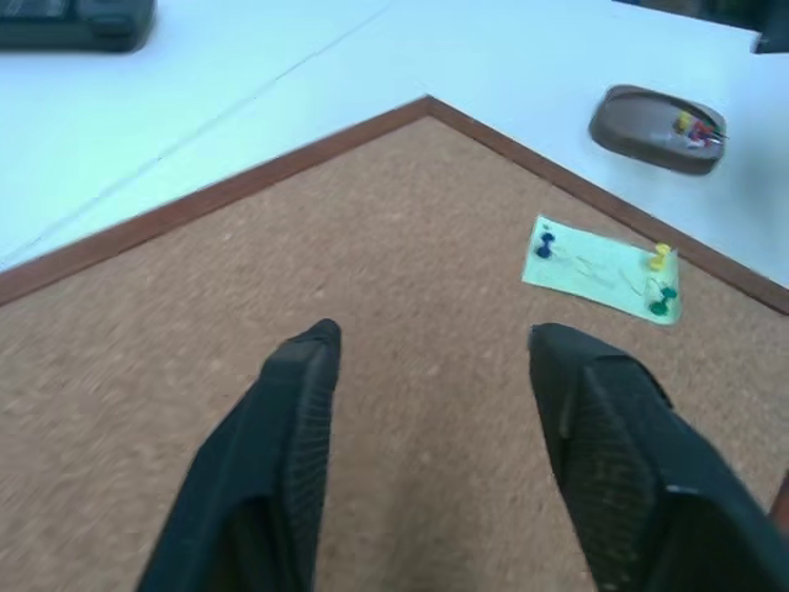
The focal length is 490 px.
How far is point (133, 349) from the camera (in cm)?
18.8
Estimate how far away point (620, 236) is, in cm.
26.3
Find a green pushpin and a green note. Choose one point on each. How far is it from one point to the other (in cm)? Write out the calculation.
Green pushpin: at (658, 307), depth ≈ 22.6 cm
Green note: at (589, 265), depth ≈ 24.4 cm
Difference across the image ≈ 3.3 cm
Depth difference = 24.4 − 22.6 = 1.8 cm
Distance = √(difference across the image² + depth difference²) = √(3.3² + 1.8²) = 3.8 cm
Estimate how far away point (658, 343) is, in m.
0.21
